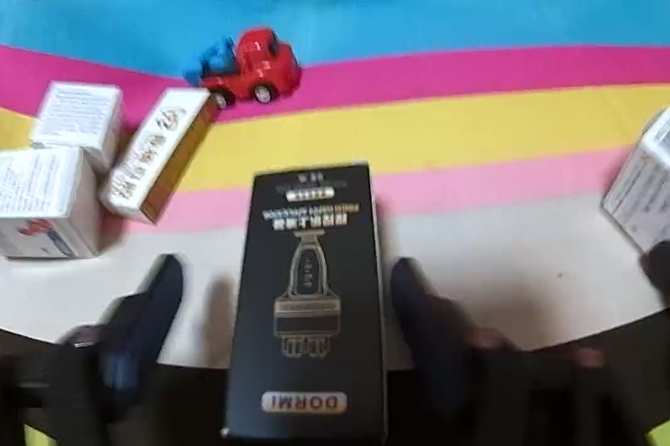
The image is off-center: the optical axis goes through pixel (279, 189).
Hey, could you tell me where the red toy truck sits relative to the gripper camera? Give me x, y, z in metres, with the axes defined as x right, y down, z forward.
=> (-0.016, -0.050, 0.186)
